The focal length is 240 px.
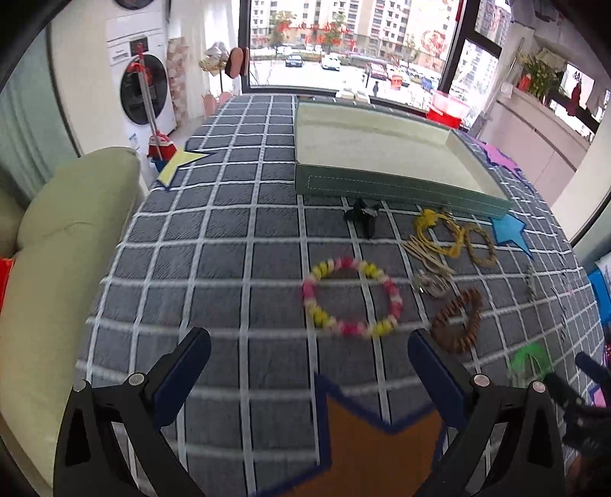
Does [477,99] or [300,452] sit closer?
[300,452]

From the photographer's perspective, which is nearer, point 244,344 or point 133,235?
point 244,344

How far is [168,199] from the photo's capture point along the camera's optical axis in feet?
0.698

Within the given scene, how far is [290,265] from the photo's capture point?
0.584 feet

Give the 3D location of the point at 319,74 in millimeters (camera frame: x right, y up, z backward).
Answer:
(94, 1596, -1547)

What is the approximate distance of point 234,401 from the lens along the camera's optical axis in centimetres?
11.9

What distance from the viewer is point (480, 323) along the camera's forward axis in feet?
0.524

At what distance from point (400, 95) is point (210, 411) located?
235.8cm

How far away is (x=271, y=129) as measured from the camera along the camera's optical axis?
0.310 meters

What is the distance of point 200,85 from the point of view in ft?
4.263

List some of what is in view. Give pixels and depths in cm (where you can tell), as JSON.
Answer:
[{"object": "checked cloth", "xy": [229, 245], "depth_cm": 18.3}, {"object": "black clip", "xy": [363, 216], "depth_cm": 20.2}, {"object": "braided tan bracelet", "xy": [483, 247]}, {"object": "brown beaded bracelet", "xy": [458, 321]}, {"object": "green tray", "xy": [382, 184], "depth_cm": 21.2}, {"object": "pink-and-yellow bracelet", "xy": [353, 302]}]

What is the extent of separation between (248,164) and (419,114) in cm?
216.4

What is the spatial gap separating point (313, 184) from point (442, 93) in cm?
214.4

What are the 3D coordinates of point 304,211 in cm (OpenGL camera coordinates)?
(-0.3, 4.5, -21.1)

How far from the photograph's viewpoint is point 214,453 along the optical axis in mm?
97

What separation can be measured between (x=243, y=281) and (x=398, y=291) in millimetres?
114

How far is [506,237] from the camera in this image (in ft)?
0.754

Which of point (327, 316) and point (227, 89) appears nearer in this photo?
point (327, 316)
